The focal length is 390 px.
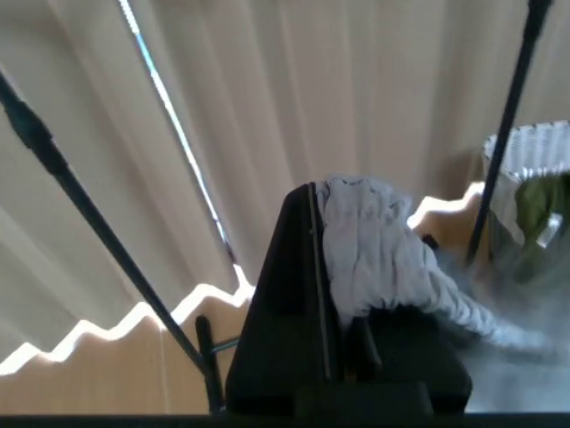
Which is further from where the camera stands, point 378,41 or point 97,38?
point 378,41

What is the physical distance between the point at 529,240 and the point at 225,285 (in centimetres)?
83.5

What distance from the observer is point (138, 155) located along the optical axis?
2.836 ft

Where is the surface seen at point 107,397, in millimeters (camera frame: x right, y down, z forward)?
(-491, 506, 1070)

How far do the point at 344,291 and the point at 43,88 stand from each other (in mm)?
795

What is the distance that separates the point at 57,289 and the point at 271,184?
0.64m

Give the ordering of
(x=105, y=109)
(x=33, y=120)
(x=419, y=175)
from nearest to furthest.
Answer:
(x=33, y=120) → (x=105, y=109) → (x=419, y=175)

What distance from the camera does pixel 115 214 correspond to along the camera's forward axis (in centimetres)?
91.6

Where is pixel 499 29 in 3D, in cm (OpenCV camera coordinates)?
(47.8, -41.4, 85.3)

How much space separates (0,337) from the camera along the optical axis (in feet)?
3.58

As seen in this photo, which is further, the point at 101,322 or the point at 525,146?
the point at 101,322

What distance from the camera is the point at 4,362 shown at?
116.1cm

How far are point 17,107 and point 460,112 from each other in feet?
3.08

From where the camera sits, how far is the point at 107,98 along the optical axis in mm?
764

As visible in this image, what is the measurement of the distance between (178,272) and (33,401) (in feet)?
1.73

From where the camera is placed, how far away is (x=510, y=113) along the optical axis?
676 mm

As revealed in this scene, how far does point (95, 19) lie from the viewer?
64.7cm

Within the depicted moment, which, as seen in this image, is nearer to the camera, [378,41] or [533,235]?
[533,235]

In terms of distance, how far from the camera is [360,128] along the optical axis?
93.3 cm

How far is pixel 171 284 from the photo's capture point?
1.16 meters

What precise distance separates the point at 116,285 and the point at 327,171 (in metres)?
0.67

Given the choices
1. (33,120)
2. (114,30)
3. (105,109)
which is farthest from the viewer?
(105,109)

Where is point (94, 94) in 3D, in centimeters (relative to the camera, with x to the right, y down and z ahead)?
(-37.2, -23.3, 75.8)
